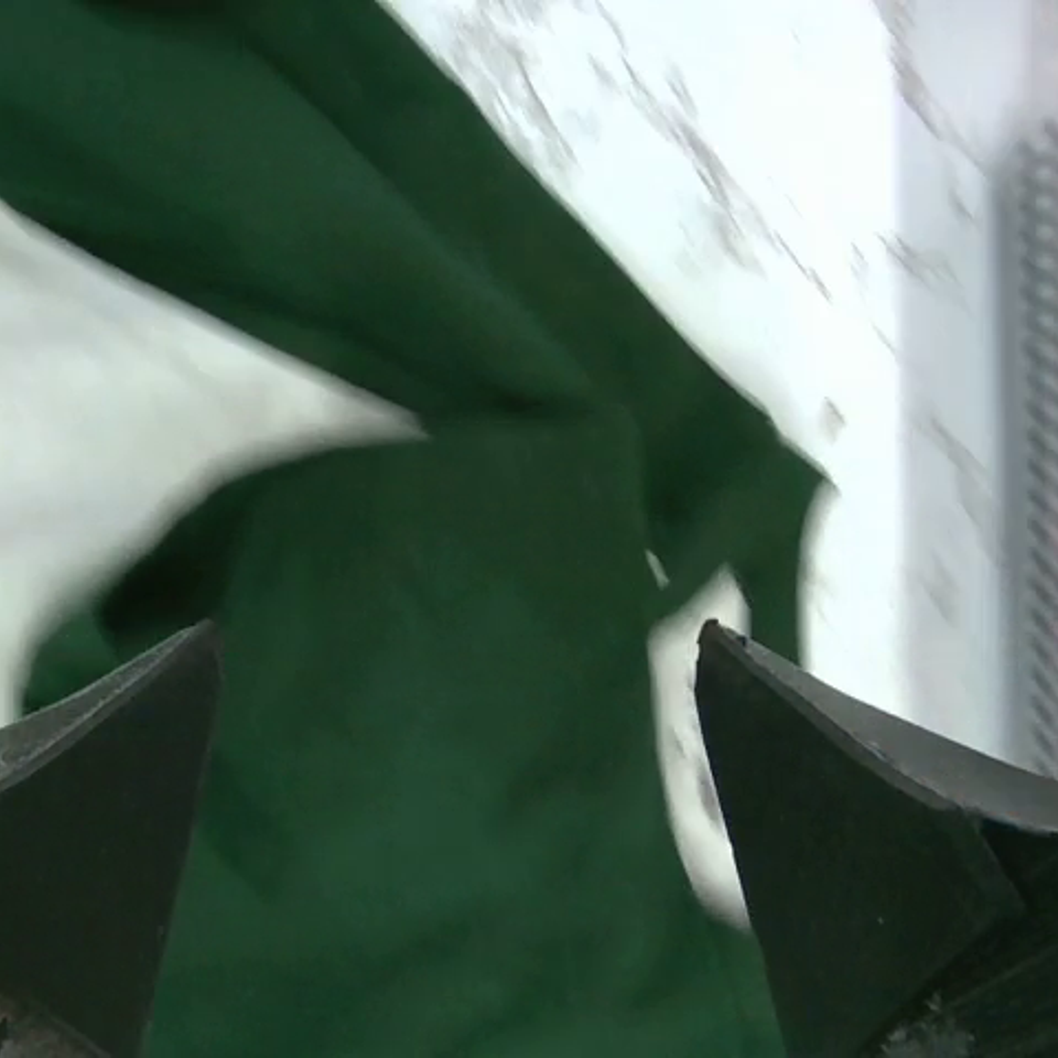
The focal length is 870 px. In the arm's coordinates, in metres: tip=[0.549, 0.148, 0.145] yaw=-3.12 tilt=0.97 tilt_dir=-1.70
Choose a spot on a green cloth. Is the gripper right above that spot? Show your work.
Green cloth: pixel (435, 871)
Spot straight below the gripper: (377, 633)
Error right in the picture ≈ 0.018 m
Error up in the picture ≈ -0.074 m
Picture right, in the arm's axes = (cos(yaw), sin(yaw)) = (cos(-3.12), sin(-3.12)) = (-1.000, -0.022)
Picture up, in the arm's axes = (-sin(yaw), cos(yaw)) = (0.022, -1.000)
Move = error right * picture right + error up * picture up = 0.018 * (-1.000, -0.022) + (-0.074) * (0.022, -1.000) = (-0.020, 0.074) m
New position = tip + move = (0.549, 0.148) + (-0.020, 0.074) = (0.529, 0.222) m
Length of the move = sqrt((-0.020)^2 + 0.074^2) = 0.077 m
Lined up (within 0.02 m)? 0.077 >= 0.02, so no
